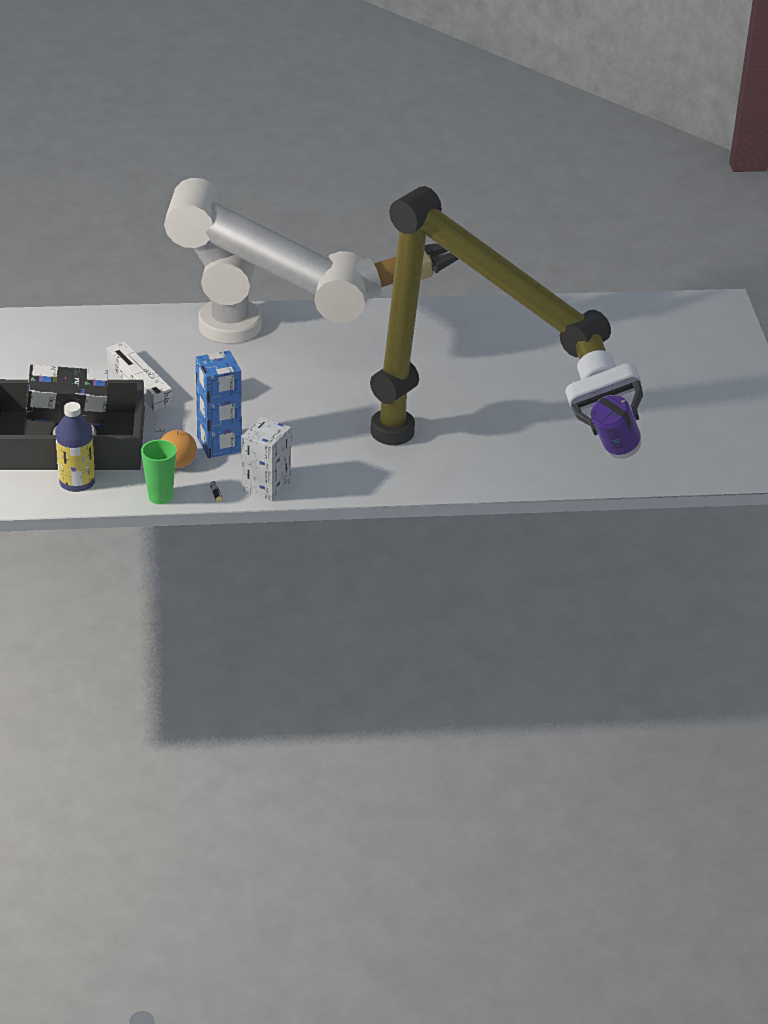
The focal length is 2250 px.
The segment joining the jar located at <616, 426> and the box located at <266, 458> has a length of 0.69 m.
The segment joining the cup located at <159, 470> and point <126, 460> has a length of 0.15 m.
The segment joining point <692, 491> and point <306, 884> has a length of 1.08 m.
The segment joining point <191, 280> and point <301, 221> has a length of 0.43 m.
The segment joining point <186, 450> and point <233, 231> has a length of 0.50 m.
The jar located at <616, 426> lies at roughly 4.03 m from the camera.
Between the cup located at <159, 470> and point <191, 280>, the more distant from the lens is point <191, 280>.
